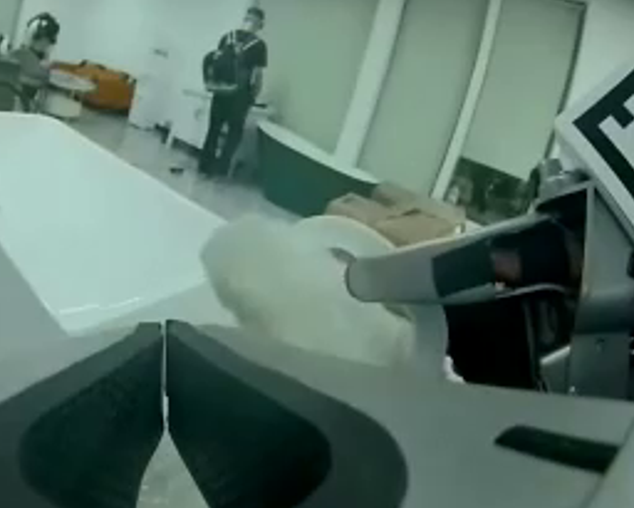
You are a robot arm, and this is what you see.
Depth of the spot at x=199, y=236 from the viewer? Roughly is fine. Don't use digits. one hundred seven centimetres
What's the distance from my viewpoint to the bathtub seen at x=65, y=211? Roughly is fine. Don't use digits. eighty-three centimetres
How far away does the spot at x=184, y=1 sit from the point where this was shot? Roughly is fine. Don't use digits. three hundred ninety-four centimetres
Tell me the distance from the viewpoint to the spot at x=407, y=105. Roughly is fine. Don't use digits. three hundred sixty-six centimetres
